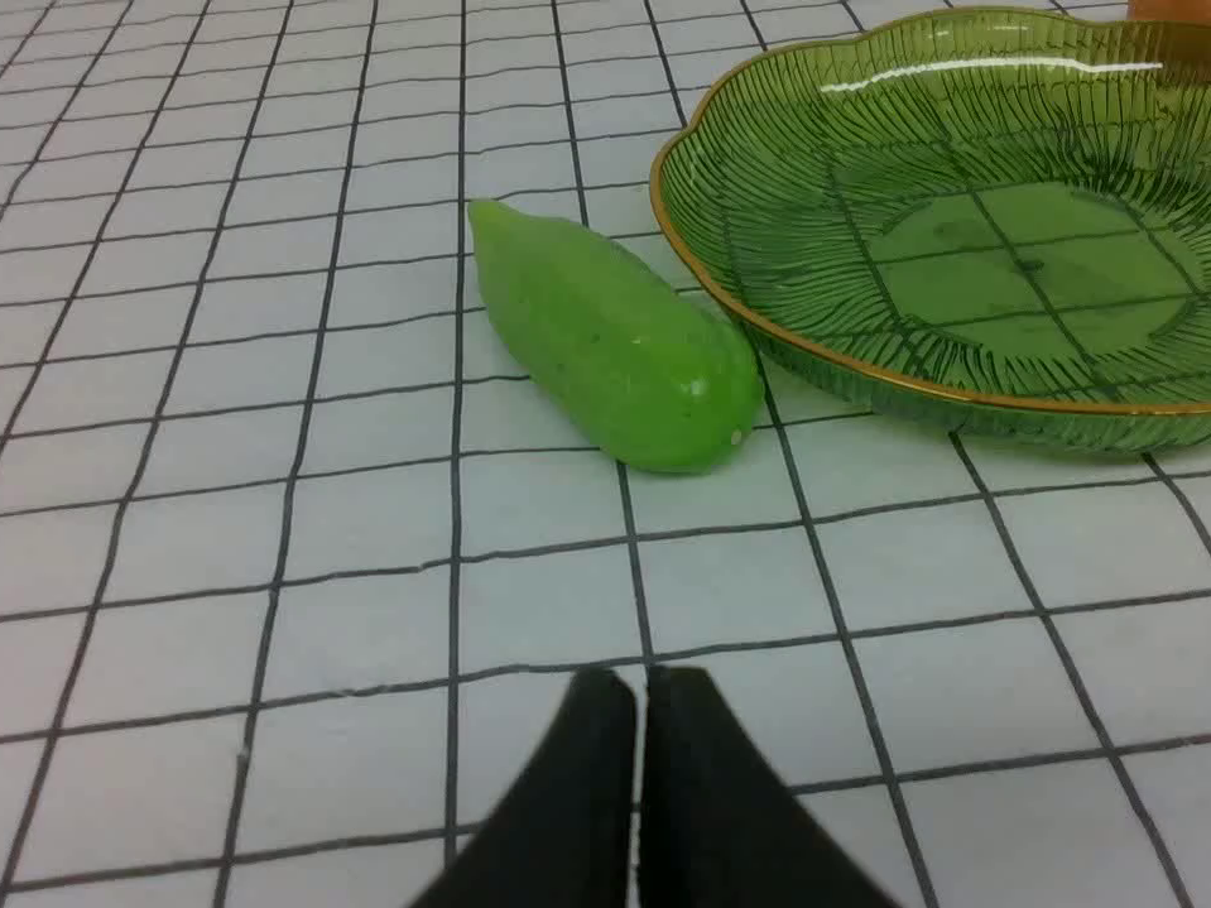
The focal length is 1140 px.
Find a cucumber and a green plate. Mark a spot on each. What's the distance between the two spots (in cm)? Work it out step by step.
Cucumber: pixel (616, 342), depth: about 30.5 cm
Green plate: pixel (1014, 253), depth: about 39.6 cm
Gap across the image: about 14.4 cm
Depth gap = 39.6 - 30.5 = 9.1 cm
Distance = sqrt(gap across the image^2 + depth gap^2) = sqrt(14.4^2 + 9.1^2) = 17.0 cm
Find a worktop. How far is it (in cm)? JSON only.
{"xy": [181, 504], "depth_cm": 32.8}
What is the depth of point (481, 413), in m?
0.351
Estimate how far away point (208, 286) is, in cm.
41.8
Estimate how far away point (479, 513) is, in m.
0.317
